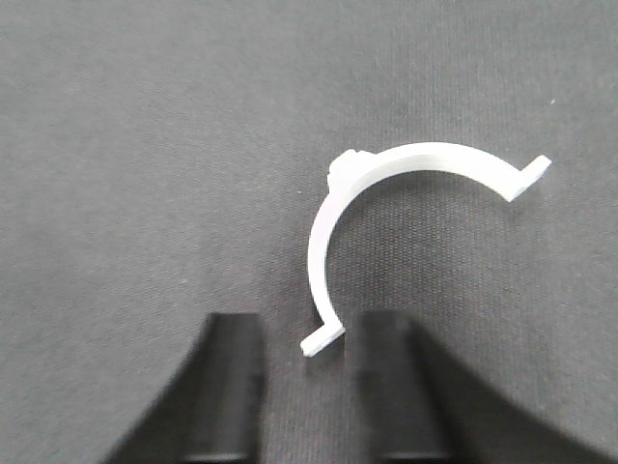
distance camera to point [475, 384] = 3.1 in
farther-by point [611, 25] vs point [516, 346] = 1.7 in
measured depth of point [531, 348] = 9.3 in
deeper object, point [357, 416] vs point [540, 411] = point [540, 411]
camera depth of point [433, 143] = 10.3 in
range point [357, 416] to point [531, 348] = 4.1 in
